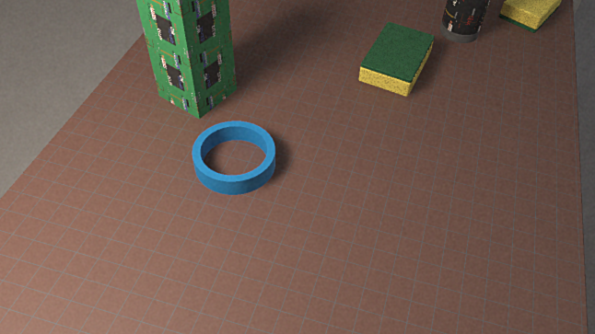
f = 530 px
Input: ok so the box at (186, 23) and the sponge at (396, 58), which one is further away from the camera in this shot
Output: The sponge.
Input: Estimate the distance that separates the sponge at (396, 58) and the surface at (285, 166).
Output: 22.8 cm.
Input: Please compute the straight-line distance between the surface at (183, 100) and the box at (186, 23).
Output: 12.3 cm.
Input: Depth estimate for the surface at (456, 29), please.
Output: 78.5 cm.
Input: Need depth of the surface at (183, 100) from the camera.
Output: 67.3 cm.
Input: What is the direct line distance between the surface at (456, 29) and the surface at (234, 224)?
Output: 45.7 cm.
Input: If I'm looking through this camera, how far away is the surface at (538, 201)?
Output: 60.4 cm.
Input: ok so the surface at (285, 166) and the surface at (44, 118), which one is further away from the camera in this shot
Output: The surface at (44, 118).
